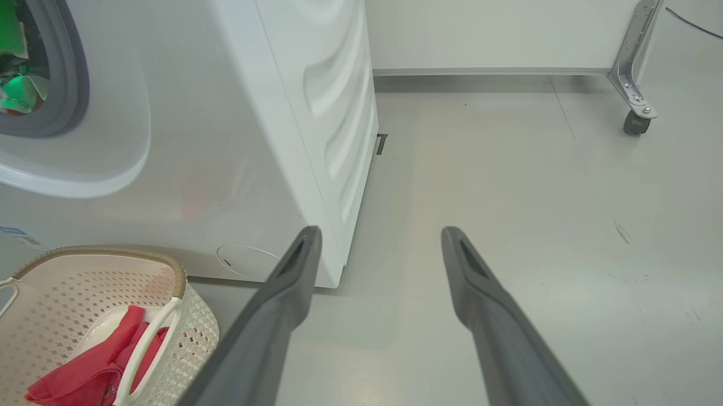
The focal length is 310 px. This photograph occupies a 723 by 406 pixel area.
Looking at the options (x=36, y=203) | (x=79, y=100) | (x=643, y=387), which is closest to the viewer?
(x=79, y=100)

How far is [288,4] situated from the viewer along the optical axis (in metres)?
0.29

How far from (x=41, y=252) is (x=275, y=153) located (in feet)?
1.92

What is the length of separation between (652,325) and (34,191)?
82.6 centimetres

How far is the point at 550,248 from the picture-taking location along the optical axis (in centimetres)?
49.1

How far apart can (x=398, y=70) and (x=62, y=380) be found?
88.4 centimetres

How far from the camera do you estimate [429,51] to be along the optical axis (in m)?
0.79

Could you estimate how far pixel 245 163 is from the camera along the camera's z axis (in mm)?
287

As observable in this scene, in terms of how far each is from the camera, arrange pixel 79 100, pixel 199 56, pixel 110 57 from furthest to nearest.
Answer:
1. pixel 79 100
2. pixel 110 57
3. pixel 199 56

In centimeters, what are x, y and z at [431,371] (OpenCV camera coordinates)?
(8.9, 22.1, 38.1)

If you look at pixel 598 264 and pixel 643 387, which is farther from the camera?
pixel 598 264

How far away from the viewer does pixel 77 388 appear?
33.2cm

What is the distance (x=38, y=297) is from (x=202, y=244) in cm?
26.5

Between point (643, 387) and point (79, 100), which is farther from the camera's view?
point (643, 387)

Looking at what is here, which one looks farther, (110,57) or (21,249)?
(21,249)

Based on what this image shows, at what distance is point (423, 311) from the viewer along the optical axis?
17.46 inches

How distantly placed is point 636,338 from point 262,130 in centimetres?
51.6

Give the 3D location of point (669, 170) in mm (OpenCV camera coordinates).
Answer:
(596, -64, 574)

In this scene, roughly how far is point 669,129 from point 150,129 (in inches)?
37.49

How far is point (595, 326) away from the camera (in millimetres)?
393

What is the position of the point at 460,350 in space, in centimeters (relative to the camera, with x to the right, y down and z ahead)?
(13.1, 19.9, 39.5)

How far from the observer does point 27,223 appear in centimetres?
45.2

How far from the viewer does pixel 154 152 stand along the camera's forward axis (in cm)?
29.0
